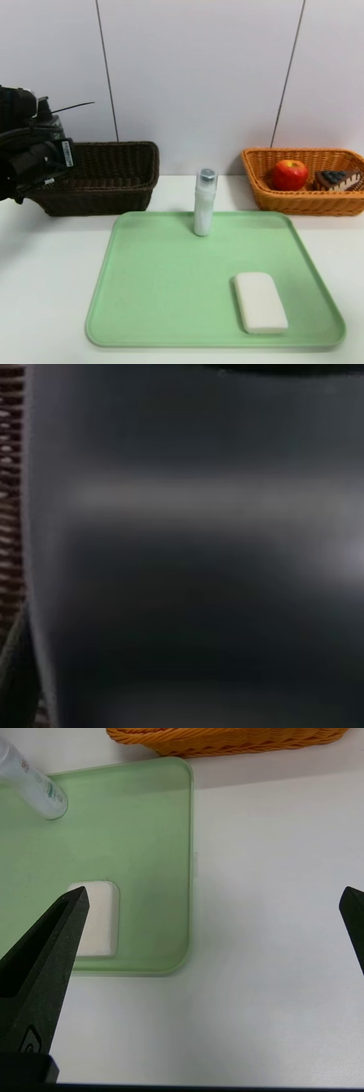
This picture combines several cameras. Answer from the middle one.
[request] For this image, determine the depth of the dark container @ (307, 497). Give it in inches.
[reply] roughly 2.8 in
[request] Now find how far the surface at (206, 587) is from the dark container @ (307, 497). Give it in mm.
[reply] roughly 11 mm
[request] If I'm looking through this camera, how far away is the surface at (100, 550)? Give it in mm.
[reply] roughly 68 mm
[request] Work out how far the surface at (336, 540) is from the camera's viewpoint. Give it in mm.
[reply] roughly 70 mm
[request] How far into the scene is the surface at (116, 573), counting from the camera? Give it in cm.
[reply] roughly 6.9 cm
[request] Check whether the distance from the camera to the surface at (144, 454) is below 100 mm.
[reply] yes
